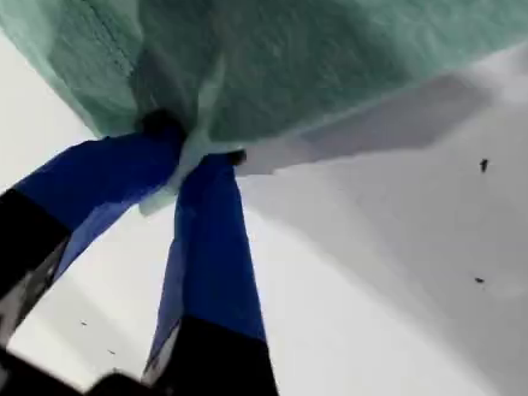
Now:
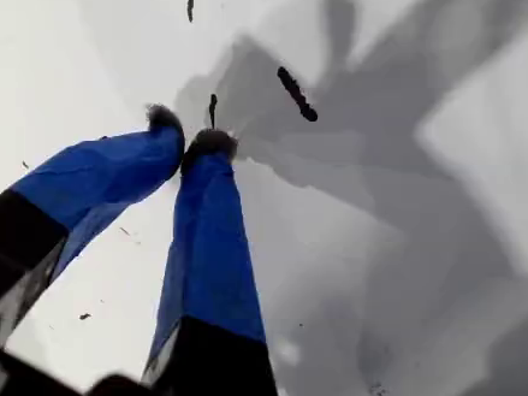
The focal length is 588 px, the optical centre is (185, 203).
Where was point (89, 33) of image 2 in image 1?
[451, 344]
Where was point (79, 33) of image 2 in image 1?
[432, 341]
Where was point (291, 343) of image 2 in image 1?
out of view
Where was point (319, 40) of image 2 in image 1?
out of view
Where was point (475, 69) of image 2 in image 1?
out of view
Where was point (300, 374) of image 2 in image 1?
out of view
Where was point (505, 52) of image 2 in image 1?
out of view
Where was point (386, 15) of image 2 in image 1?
out of view
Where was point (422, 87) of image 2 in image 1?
out of view
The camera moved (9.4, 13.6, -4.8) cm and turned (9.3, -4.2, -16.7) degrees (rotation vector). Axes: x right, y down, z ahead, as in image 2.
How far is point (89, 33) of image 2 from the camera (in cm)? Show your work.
Same point in image 1: (451, 344)
Lens distortion: small
Without the rotation = (451, 344) rotated by (-9.3, 4.2, 16.7) degrees = (452, 543)
Parallax in y = 543 - 33 = 510 px
Pixels from centre = 543 - 203 = 340 px
Depth = (focal length * move down - pixels from centre * move ahead) / parallax = (588 * 13.6 - 340 * (-4.8)) / 510 = (7996.8 - (-1632)) / 510 = 9628.8 / 510 = 18.9 cm
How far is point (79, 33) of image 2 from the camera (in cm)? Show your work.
Same point in image 1: (432, 341)
Lens distortion: small
Without the rotation = (432, 341) rotated by (-9.3, 4.2, 16.7) degrees = (432, 532)
Parallax in y = 532 - 33 = 499 px
Pixels from centre = 532 - 203 = 329 px
Depth = (focal length * move down - pixels from centre * move ahead) / parallax = (588 * 13.6 - 329 * (-4.8)) / 499 = (7996.8 - (-1579.2)) / 499 = 9576 / 499 = 19.2 cm
